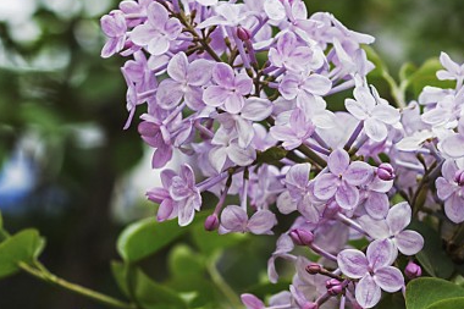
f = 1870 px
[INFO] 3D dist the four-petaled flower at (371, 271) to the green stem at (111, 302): 0.118 m
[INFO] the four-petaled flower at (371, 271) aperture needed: 0.015 m
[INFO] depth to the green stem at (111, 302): 0.593 m
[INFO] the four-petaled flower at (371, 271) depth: 0.507 m
